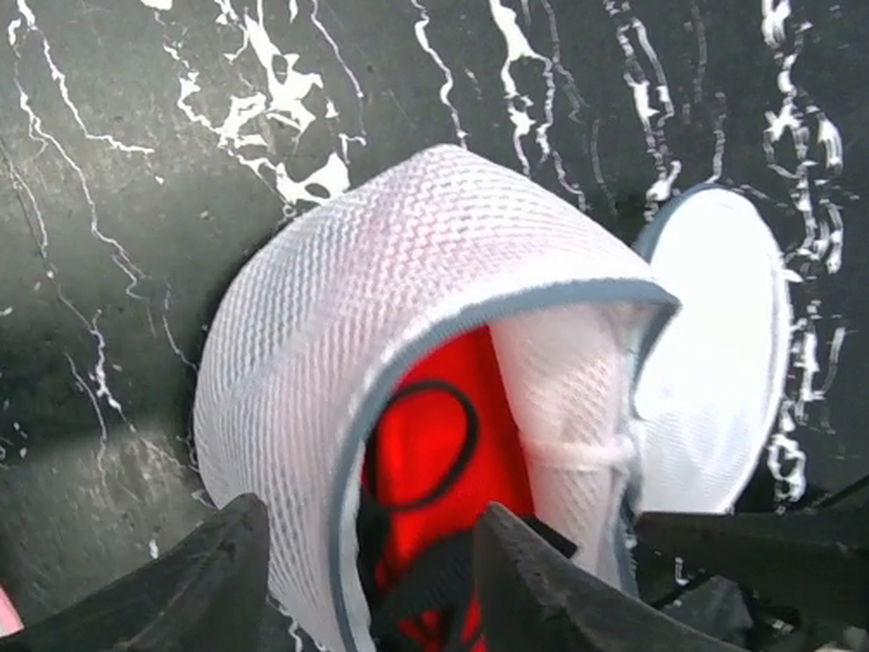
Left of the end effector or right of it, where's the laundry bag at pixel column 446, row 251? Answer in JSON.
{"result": "right"}

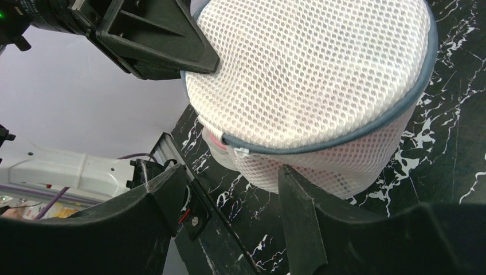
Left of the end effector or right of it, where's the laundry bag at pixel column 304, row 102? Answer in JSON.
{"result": "right"}

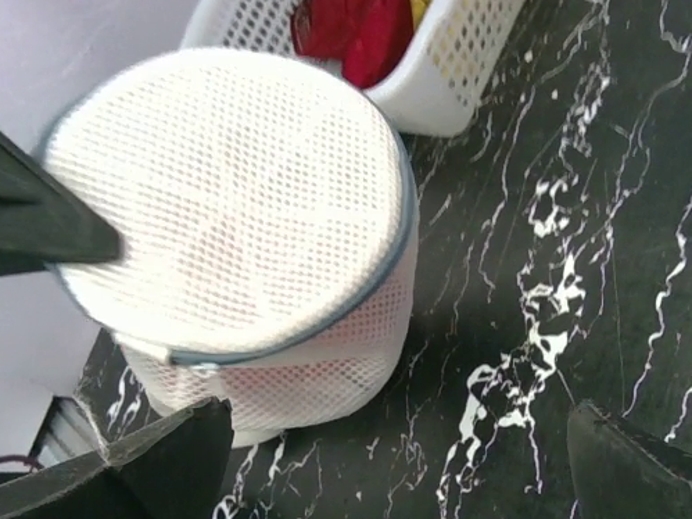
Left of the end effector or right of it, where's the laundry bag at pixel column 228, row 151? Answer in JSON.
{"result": "left"}

